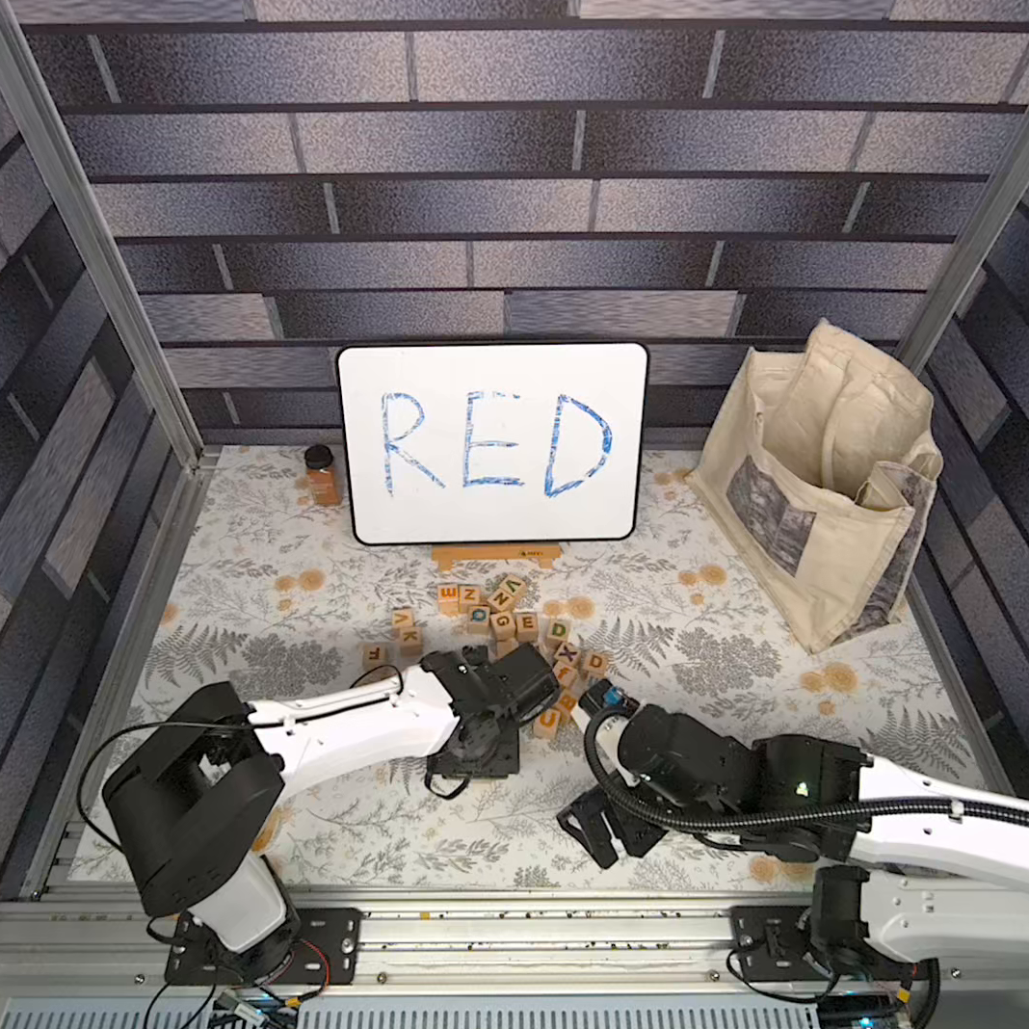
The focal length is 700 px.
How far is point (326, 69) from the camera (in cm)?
81.8
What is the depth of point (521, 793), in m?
0.860
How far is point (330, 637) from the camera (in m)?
1.003
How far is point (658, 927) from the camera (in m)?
0.780
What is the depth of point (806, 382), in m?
1.027
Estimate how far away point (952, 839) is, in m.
0.468
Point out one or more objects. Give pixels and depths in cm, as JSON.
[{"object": "wooden whiteboard stand", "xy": [445, 554], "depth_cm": 105.8}, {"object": "beige canvas tote bag", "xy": [815, 465], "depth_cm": 105.4}, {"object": "whiteboard with RED writing", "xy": [445, 443], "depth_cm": 97.9}, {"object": "small brown spice jar", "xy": [323, 477], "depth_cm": 110.1}]
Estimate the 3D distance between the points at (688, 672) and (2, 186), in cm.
103.5
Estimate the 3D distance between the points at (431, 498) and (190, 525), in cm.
43.1
